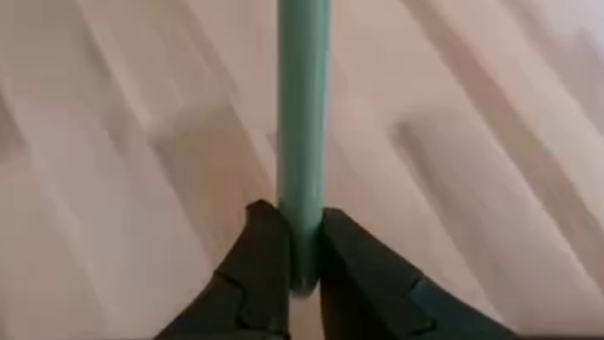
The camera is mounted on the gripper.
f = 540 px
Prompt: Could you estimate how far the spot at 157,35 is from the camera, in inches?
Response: Approximately 8.9 inches

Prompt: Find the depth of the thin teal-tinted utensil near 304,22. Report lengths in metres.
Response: Approximately 0.089 metres

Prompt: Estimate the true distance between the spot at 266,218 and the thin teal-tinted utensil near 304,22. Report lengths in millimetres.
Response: Approximately 36 millimetres

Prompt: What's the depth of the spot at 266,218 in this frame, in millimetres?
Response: Approximately 98 millimetres

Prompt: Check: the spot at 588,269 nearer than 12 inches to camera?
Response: Yes

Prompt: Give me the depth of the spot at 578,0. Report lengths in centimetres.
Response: Approximately 26.5 centimetres

